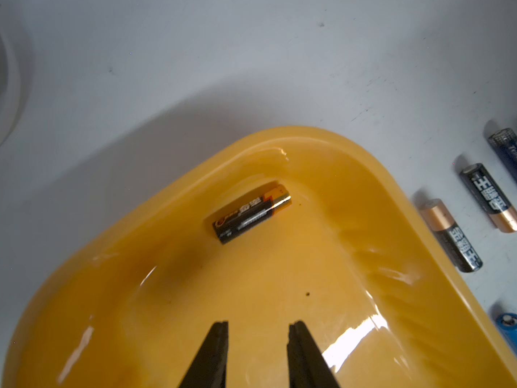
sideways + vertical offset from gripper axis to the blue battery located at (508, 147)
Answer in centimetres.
17.5 cm to the right; 3.8 cm up.
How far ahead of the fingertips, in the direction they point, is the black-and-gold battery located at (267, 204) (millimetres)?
65 mm.
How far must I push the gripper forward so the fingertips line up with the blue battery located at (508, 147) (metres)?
0.104 m.
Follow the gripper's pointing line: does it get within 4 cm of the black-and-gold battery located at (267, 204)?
Yes.
